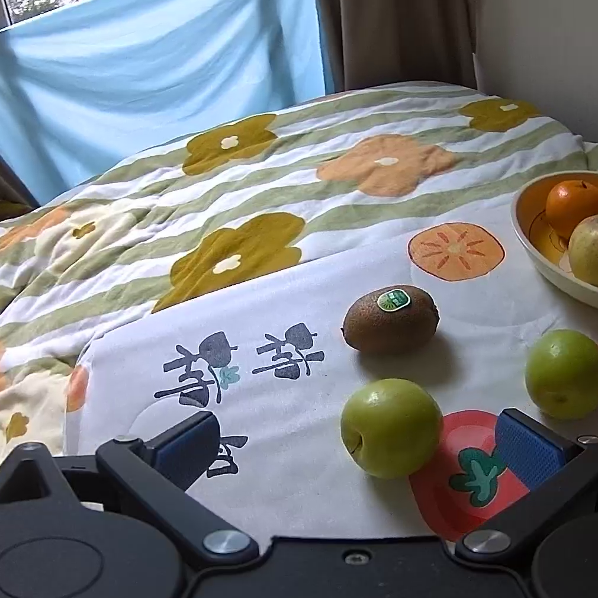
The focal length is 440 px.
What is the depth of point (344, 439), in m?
0.23
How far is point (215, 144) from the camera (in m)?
1.09
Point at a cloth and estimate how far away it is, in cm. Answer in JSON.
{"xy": [270, 318], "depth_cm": 34.6}
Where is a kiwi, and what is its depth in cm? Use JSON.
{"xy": [390, 318], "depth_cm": 28.5}
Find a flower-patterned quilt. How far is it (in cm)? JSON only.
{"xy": [247, 188], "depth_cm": 89.5}
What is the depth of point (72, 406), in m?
0.29
